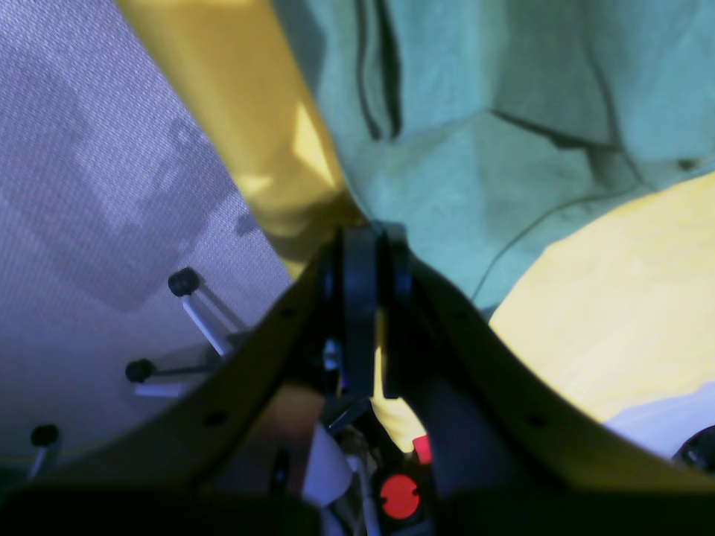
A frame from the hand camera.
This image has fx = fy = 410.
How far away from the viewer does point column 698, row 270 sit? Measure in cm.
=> 18.6 cm.
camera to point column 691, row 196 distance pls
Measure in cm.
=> 15.3 cm.
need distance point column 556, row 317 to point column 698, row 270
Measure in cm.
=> 6.9 cm.
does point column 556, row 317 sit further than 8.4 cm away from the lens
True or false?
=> True.
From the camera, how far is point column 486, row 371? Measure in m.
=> 0.067 m.
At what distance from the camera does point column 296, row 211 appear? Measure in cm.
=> 13.0 cm.
